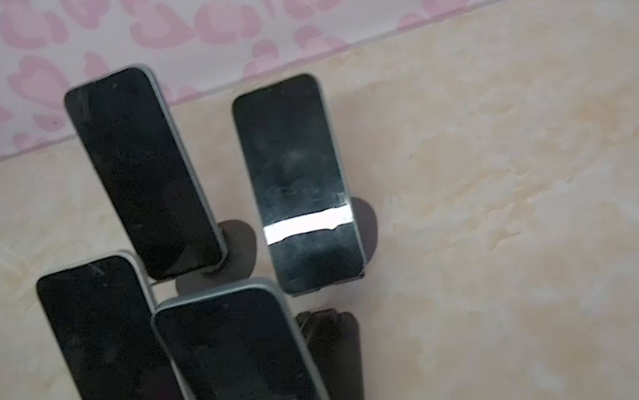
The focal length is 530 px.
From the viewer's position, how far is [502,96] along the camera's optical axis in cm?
47.6

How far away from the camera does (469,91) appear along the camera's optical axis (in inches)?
19.55

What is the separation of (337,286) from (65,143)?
18.10 inches

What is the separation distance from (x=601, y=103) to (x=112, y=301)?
399 mm

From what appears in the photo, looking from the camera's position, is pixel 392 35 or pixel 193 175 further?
pixel 392 35

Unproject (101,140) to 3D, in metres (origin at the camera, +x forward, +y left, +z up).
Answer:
(0.407, 0.157, 0.038)

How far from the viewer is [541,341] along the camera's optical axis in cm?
33.2

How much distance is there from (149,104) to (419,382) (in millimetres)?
263

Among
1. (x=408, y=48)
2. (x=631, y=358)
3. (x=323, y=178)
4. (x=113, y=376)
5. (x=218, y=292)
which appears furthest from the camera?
(x=408, y=48)

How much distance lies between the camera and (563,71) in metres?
0.468

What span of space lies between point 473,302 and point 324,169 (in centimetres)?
14.3

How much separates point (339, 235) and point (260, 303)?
0.478 ft

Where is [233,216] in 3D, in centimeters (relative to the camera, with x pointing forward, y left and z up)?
(51.4, 8.0, -1.7)

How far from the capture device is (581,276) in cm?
34.9

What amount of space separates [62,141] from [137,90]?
1.366 feet

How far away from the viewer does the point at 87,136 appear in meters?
0.408

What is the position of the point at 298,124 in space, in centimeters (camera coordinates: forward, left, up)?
(39.9, 1.4, 4.9)

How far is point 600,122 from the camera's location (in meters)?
0.420

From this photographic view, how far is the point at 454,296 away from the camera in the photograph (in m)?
0.377

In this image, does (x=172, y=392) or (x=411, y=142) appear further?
(x=411, y=142)

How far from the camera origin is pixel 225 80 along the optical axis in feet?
2.241

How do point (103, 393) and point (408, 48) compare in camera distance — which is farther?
point (408, 48)

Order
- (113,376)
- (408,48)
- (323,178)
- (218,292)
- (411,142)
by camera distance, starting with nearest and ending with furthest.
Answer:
1. (218,292)
2. (113,376)
3. (323,178)
4. (411,142)
5. (408,48)
